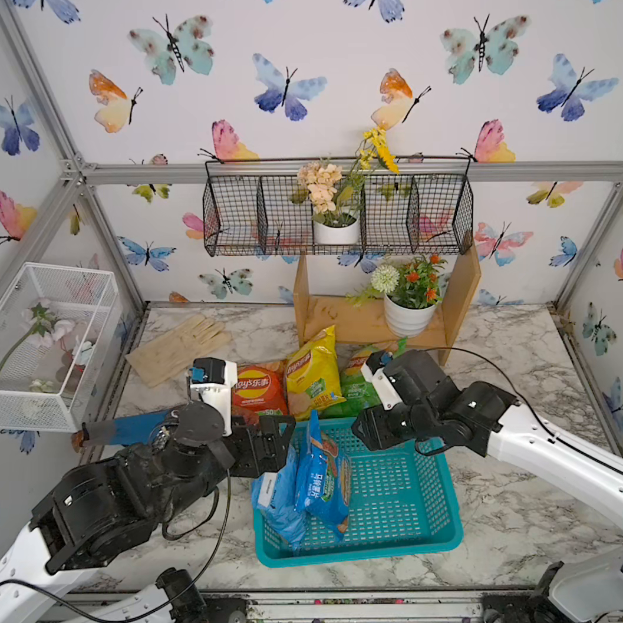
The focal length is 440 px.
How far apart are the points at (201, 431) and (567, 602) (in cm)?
56.3
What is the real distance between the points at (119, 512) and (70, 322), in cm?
49.3
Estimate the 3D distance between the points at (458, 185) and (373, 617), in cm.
86.1
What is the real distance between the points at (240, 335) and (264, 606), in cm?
63.4
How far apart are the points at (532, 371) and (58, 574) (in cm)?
103.6
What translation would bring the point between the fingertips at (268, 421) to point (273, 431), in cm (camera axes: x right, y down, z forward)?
1.9, -0.3, -9.5
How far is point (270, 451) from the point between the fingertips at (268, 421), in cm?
9.8
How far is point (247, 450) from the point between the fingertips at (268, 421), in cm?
10.8
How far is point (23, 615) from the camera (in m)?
0.39
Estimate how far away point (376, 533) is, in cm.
85.2
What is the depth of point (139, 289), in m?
1.22
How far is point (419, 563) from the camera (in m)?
0.82
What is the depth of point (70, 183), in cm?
91.4
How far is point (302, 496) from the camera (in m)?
0.69
